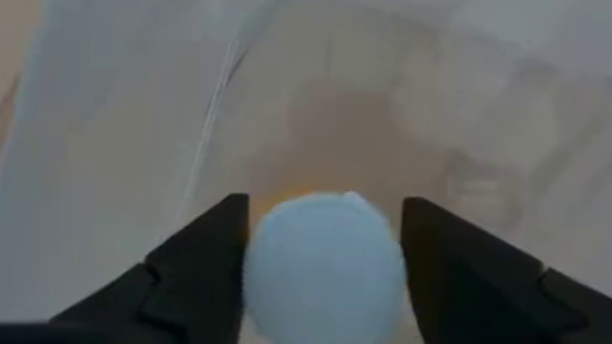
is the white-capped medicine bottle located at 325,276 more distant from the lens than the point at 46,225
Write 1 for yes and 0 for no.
0
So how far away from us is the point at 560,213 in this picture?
~14.1 cm
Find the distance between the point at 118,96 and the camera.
~14.2 cm
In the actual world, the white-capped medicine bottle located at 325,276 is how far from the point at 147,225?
~7.2 cm
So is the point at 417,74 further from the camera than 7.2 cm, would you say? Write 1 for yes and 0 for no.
1
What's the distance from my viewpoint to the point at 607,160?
~13.8 cm
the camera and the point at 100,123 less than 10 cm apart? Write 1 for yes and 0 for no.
0
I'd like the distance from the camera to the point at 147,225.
~14.6 cm
